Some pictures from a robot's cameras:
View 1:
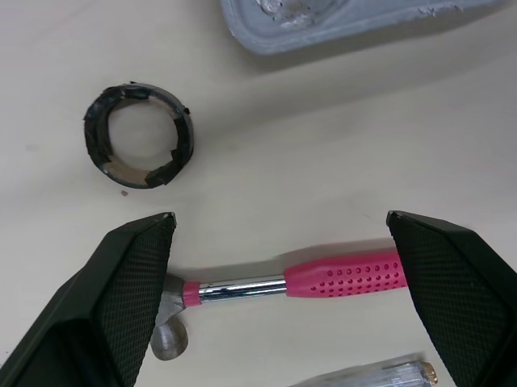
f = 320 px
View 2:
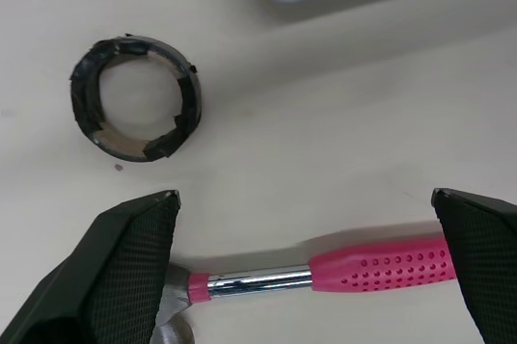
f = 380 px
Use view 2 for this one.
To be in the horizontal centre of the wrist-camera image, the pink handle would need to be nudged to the left.
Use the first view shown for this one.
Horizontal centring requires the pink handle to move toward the left.
